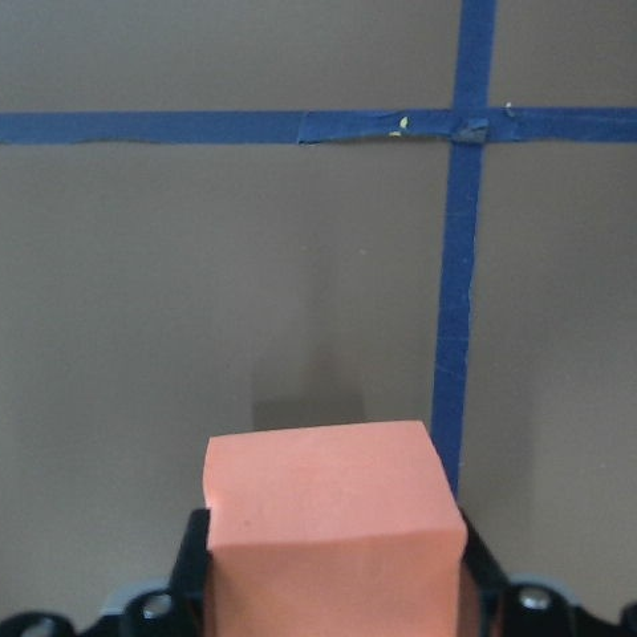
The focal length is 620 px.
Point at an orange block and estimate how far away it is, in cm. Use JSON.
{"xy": [337, 530], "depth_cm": 13.6}
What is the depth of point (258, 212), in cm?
19.3
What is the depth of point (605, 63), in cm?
17.6
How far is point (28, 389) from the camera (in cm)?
21.1
